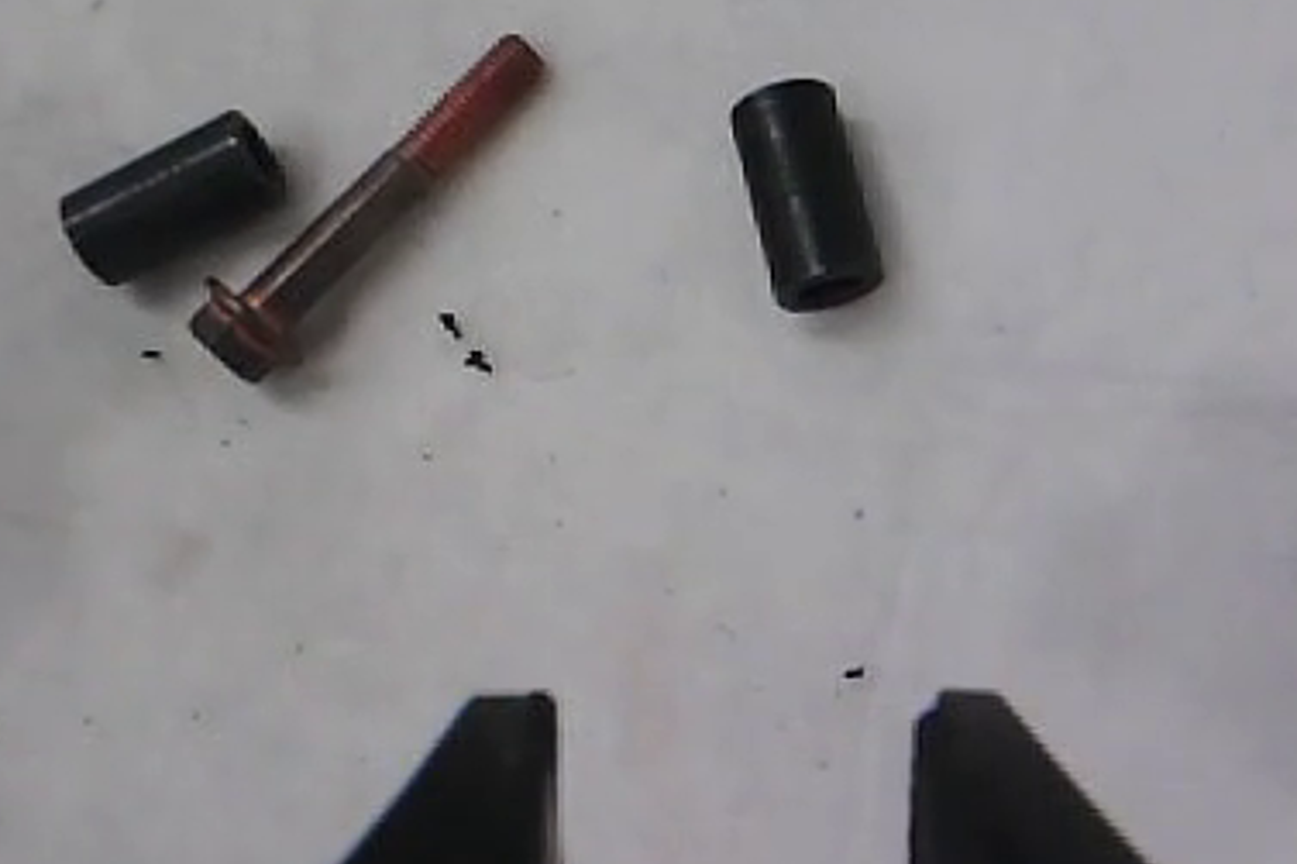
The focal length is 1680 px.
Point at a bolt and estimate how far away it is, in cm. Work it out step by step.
Location: (245, 328)
Edge pixels: (218, 356), (527, 47)
Span in the image = sqrt((527 - 218)^2 + (356 - 47)^2) = 437 px
Real span: about 7.3 cm
Distance = focal length * real span / span in the image = 1680 * 7.3 / 437 = 28.1 cm
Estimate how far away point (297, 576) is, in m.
0.276
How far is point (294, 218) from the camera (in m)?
0.292
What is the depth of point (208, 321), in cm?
27.4
